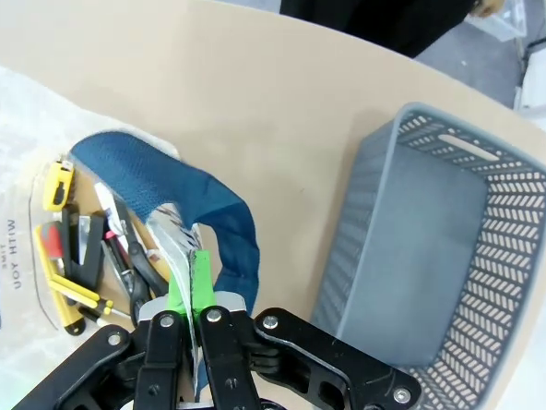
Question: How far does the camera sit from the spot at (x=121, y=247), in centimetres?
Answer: From the lens, the spot at (x=121, y=247) is about 27.8 centimetres away.

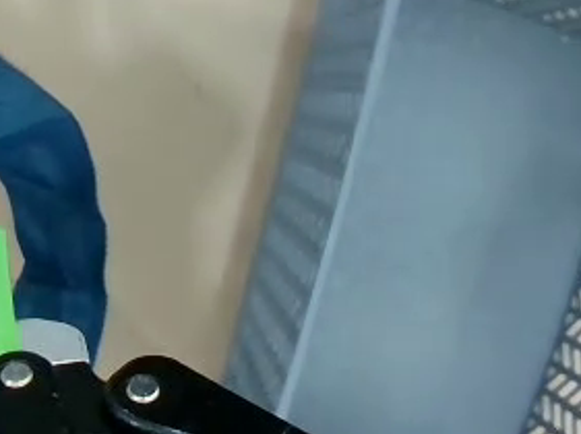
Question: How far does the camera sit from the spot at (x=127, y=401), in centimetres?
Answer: From the lens, the spot at (x=127, y=401) is about 10.3 centimetres away.

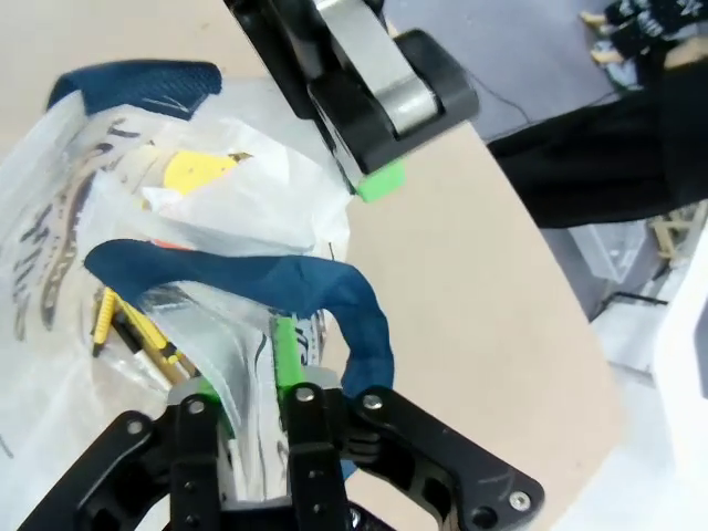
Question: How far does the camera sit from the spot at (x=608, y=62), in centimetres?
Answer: From the lens, the spot at (x=608, y=62) is about 151.4 centimetres away.

